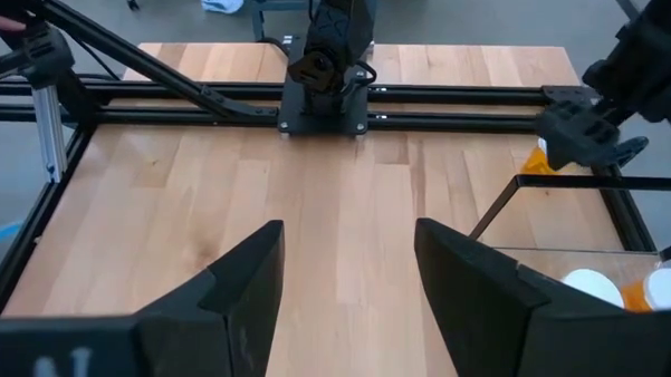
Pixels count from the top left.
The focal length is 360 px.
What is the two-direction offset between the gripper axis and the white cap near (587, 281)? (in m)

0.209 right, 0.130 down

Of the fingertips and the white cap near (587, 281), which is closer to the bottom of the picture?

the white cap near (587, 281)

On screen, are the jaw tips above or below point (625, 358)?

above

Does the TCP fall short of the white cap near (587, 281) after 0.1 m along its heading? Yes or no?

yes

